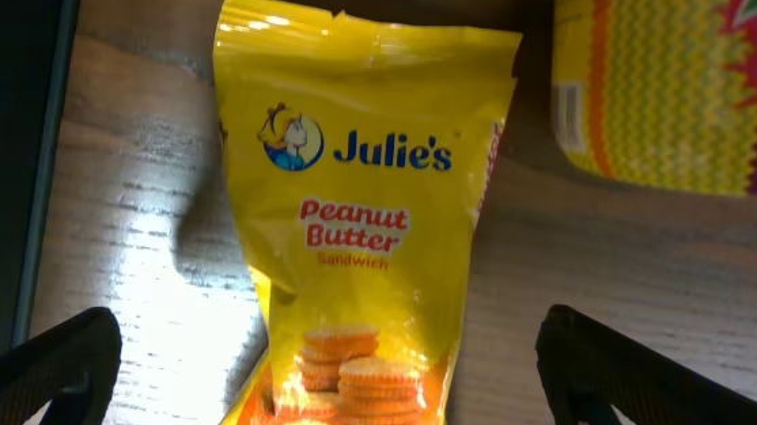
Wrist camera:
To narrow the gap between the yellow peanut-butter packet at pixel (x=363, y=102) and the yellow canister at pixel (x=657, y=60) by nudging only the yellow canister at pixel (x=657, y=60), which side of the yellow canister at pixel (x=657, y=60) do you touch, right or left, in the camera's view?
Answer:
right
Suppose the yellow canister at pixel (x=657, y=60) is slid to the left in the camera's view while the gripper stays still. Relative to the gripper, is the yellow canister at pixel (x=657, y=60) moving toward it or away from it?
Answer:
toward it
